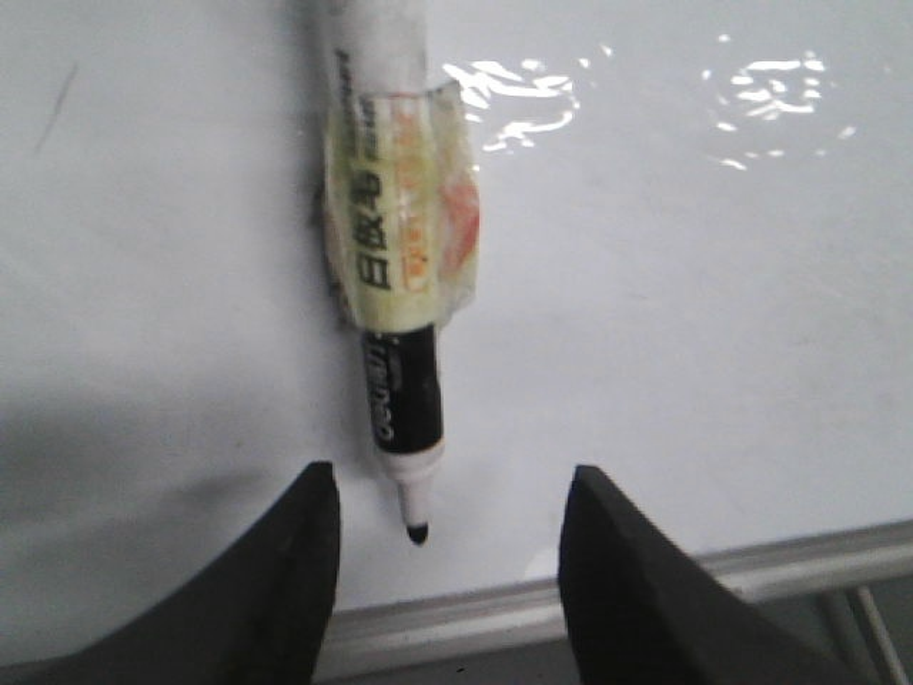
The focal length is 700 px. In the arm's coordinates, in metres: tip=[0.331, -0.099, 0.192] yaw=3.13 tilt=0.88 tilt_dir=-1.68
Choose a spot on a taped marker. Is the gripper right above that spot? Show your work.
Taped marker: pixel (393, 271)
Spot straight below the gripper: (410, 584)
Gap right in the picture ~ -0.013 m
Gap up in the picture ~ 0.038 m
Picture right, in the arm's axes = (cos(yaw), sin(yaw)) = (cos(3.13), sin(3.13)) = (-1.000, 0.012)
Picture up, in the arm's axes = (-sin(yaw), cos(yaw)) = (-0.012, -1.000)
Move = gap right * picture right + gap up * picture up = -0.013 * (-1.000, 0.012) + 0.038 * (-0.012, -1.000) = (0.013, -0.038) m
Goal = tip + move = (0.331, -0.099) + (0.013, -0.038) = (0.344, -0.137) m
Length of the move = sqrt(0.013**2 + (-0.038)**2) = 0.040 m
Lined up (within 0.02 m)? 0.040 >= 0.02, so no
